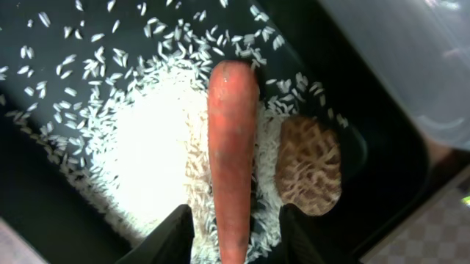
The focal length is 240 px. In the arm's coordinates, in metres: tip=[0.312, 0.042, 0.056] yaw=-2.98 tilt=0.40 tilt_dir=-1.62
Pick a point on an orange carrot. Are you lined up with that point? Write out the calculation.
Orange carrot: at (233, 94)
Where the gripper would land: (228, 185)
Offset right in the picture ≈ 0.002 m
Offset up in the picture ≈ 0.051 m
Picture right, in the arm's axes = (cos(yaw), sin(yaw)) = (cos(-2.98), sin(-2.98)) = (-0.987, -0.161)
Picture up, in the arm's axes = (-sin(yaw), cos(yaw)) = (0.161, -0.987)
Move = offset right * picture right + offset up * picture up = 0.002 * (-0.987, -0.161) + 0.051 * (0.161, -0.987) = (0.006, -0.051) m
New position = tip + move = (0.312, 0.042) + (0.006, -0.051) = (0.318, -0.009) m
Length of the move = sqrt(0.006^2 + (-0.051)^2) = 0.051 m
Lined up (within 0.02 m)? 0.051 >= 0.02, so no
